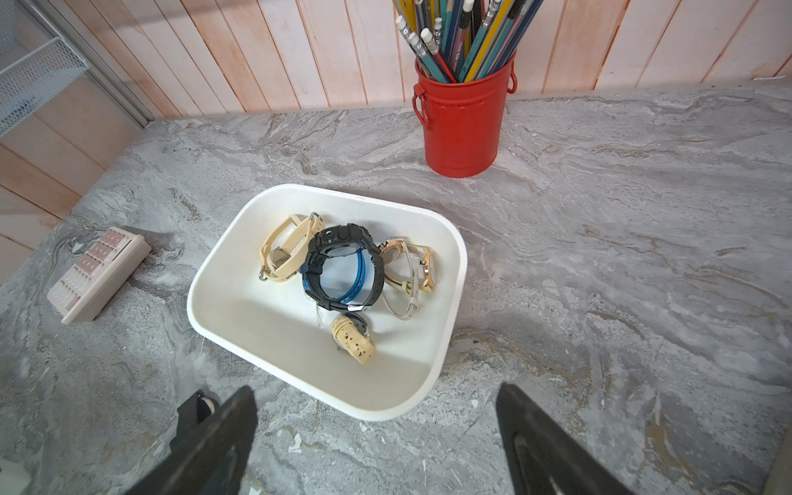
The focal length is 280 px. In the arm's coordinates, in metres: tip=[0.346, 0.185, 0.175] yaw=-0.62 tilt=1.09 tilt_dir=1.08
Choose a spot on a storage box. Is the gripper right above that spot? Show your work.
Storage box: at (257, 317)
Going straight down, the gripper lands at: (428, 431)
Offset right in the image ≈ -0.177 m
Offset up in the image ≈ 0.100 m
Image right, in the arm's axes = (cos(yaw), sin(yaw)) = (cos(-0.62), sin(-0.62)) = (0.814, -0.581)
Image up, in the arm's axes = (-sin(yaw), cos(yaw)) = (0.581, 0.814)
Move = offset right × image right + offset up × image up = -0.177 × (0.814, -0.581) + 0.100 × (0.581, 0.814) = (-0.086, 0.184) m
Target = tip + move = (0.346, 0.185) + (-0.086, 0.184) = (0.260, 0.369) m
Distance to move = √((-0.086)² + 0.184²) = 0.203 m
Lined up (within 0.02 m)? 0.203 ≥ 0.02, so no
